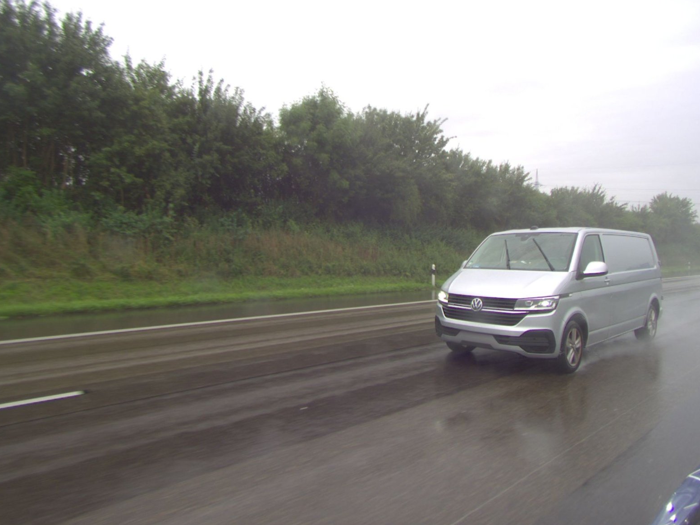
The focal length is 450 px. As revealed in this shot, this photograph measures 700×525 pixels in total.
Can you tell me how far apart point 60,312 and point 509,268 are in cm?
1075

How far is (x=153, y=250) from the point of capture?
55.5 ft

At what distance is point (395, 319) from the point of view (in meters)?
10.0

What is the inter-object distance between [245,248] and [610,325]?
14818mm

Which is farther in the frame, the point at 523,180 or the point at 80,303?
the point at 523,180

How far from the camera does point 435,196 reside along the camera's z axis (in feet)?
104

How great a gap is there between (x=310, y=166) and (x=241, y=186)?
592 cm

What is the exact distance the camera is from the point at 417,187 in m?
29.2

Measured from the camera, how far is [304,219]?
24502 mm

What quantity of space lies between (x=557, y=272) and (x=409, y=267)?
1856 centimetres

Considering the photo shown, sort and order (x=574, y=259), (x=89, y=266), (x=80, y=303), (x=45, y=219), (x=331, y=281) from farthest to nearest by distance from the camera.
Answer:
(x=331, y=281)
(x=45, y=219)
(x=89, y=266)
(x=80, y=303)
(x=574, y=259)

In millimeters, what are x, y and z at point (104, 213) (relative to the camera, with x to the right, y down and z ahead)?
(-9794, -1893, 17694)

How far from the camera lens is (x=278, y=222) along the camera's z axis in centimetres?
2273

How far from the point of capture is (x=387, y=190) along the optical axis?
1058 inches

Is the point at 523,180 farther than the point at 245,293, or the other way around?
the point at 523,180

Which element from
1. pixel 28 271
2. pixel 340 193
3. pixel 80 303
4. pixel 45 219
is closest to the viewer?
pixel 80 303

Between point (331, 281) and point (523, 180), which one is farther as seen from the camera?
point (523, 180)

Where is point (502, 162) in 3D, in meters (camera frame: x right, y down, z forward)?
(12.71, -8.06, 37.29)

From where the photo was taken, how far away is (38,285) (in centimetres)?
1336

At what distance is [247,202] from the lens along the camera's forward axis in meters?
23.9

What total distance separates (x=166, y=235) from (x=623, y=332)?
49.9 feet

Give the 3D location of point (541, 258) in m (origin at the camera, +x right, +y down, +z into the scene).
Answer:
(2.73, -0.06, 6.41)

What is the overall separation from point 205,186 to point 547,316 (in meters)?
18.0
